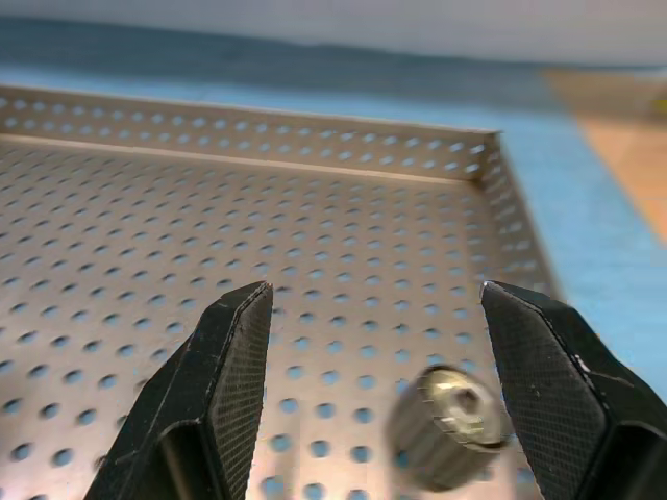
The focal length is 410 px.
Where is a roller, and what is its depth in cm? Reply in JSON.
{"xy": [450, 425], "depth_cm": 13.4}
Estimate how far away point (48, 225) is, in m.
0.240
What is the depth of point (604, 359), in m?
0.066
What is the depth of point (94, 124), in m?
0.309
